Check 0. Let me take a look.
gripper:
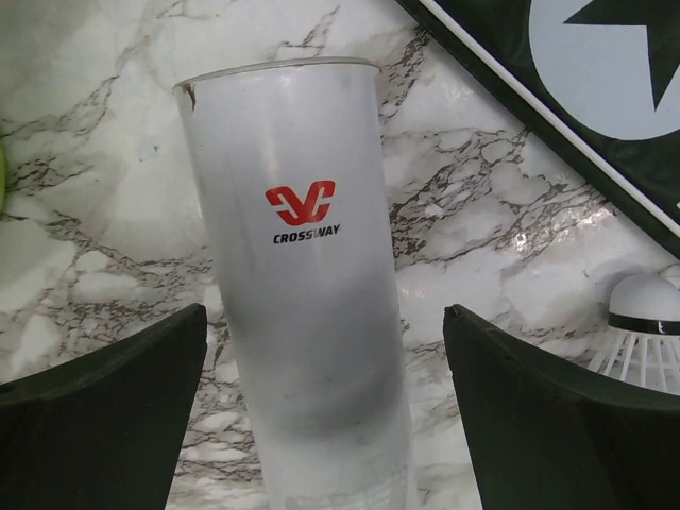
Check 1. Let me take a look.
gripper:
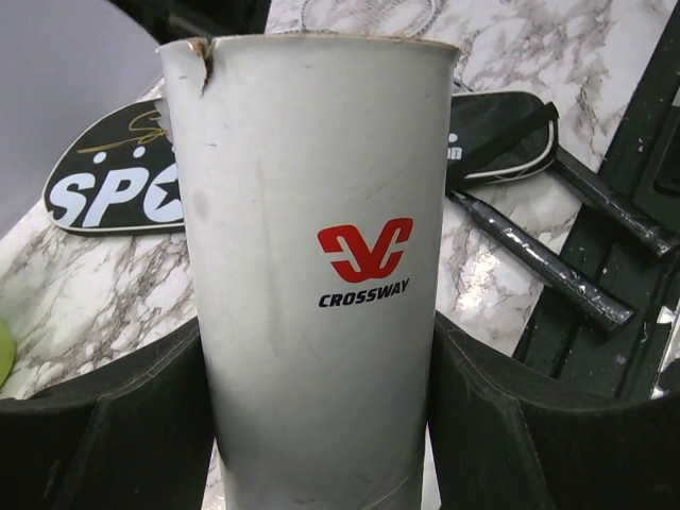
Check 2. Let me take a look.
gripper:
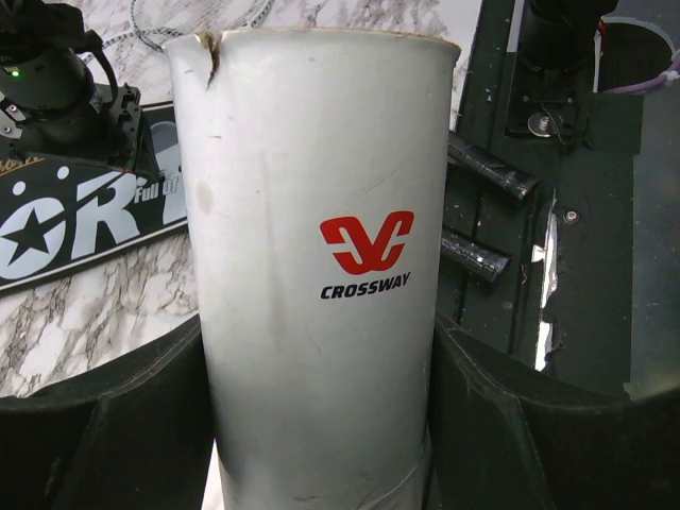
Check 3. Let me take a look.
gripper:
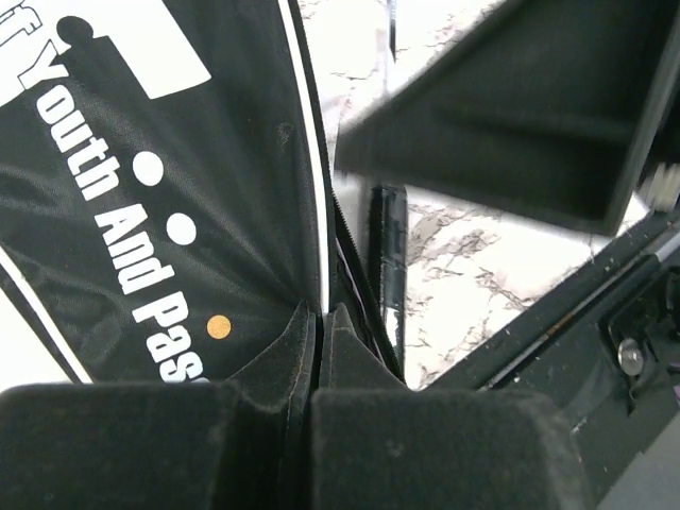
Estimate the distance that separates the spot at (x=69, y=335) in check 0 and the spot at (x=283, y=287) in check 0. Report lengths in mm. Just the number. 153
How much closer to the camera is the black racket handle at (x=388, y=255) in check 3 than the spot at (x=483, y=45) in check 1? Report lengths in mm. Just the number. 305
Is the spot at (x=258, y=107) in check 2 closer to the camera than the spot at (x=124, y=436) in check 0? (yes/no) yes
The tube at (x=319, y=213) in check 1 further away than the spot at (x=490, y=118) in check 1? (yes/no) no
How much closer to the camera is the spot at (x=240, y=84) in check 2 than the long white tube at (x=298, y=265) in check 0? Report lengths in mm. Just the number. 55
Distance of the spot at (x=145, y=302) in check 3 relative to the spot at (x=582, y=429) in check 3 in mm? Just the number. 316
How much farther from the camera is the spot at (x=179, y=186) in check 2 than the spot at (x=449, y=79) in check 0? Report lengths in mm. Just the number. 278
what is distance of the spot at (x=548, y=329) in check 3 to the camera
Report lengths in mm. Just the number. 308
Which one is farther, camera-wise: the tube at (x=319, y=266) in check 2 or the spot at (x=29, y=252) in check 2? spot at (x=29, y=252) in check 2
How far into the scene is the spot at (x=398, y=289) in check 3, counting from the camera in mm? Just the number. 238
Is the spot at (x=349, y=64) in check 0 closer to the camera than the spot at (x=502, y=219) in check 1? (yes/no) yes
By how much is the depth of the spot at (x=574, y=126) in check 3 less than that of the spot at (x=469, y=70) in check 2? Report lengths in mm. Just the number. 346
